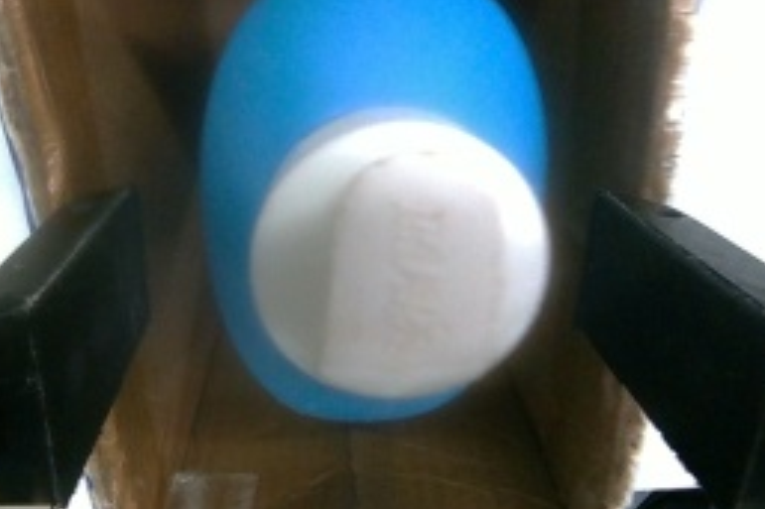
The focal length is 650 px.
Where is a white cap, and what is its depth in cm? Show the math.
Position in the image: (400, 233)
Edges: (251, 258), (546, 258)
Apparent size = 546 − 251 = 295 px
True size ≈ 3.1 cm
Distance = focal length × true size / apparent size = 650 × 3.1 / 295 = 6.8 cm
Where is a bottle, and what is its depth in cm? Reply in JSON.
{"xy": [373, 135], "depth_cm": 6.6}
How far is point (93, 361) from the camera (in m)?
0.08
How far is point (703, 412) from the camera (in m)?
0.07
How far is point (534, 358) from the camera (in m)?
0.15
